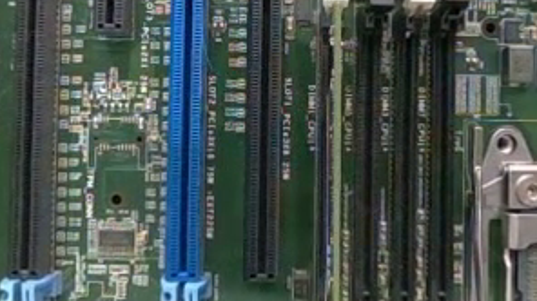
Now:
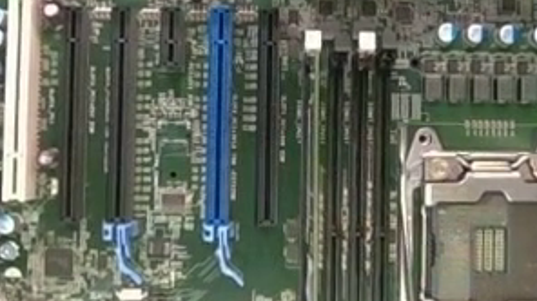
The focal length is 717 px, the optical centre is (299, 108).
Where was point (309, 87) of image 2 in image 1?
[328, 64]
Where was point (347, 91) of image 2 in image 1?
[386, 70]
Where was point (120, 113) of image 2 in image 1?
[30, 103]
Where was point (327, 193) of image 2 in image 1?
[356, 228]
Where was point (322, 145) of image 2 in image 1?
[347, 154]
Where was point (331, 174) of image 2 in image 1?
[361, 199]
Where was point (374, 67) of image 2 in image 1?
[429, 33]
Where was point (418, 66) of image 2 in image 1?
[494, 32]
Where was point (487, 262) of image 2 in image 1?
out of view
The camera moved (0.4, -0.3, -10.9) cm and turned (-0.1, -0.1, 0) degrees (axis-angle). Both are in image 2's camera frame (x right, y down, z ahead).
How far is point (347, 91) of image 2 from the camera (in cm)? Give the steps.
Same point in image 1: (386, 70)
Lens distortion: small
Without the rotation = (386, 70) rotated by (0.1, 0.1, 0) degrees = (387, 69)
Disparity in x = 387 - 347 = 40 px
Pixels from centre = 387 - 299 = 88 px
Depth = (focal length × move right - pixels from centre × move ahead) / disparity = (717 × 0.4 - 88 × (-10.9)) / 40 = (286.8 - (-959.2)) / 40 = 1246 / 40 = 31.1 cm
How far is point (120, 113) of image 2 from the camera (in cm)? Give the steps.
Same point in image 1: (30, 103)
Lens distortion: small
Without the rotation = (30, 103) rotated by (0.1, 0.1, 0) degrees = (31, 102)
Disparity in x = 31 - 120 = -89 px
Pixels from centre = 31 - 299 = -268 px
Depth = (focal length × move right - pixels from centre × move ahead) / disparity = (717 × 0.4 - (-268) × (-10.9)) / (-89) = (286.8 - 2921.2) / (-89) = -2634.4 / (-89) = 29.6 cm
